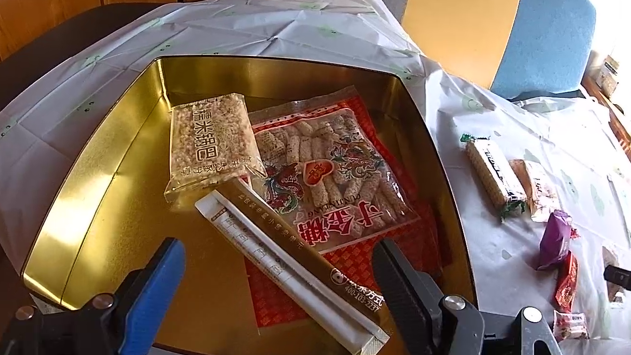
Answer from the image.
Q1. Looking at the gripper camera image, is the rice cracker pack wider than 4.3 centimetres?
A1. Yes.

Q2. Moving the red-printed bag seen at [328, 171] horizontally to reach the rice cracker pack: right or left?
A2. Left.

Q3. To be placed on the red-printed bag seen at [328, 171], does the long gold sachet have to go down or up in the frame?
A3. Up.

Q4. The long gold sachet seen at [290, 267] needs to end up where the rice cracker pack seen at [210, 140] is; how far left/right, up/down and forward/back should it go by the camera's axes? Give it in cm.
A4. 6.6 centimetres to the left, 8.6 centimetres up, 7.2 centimetres forward.

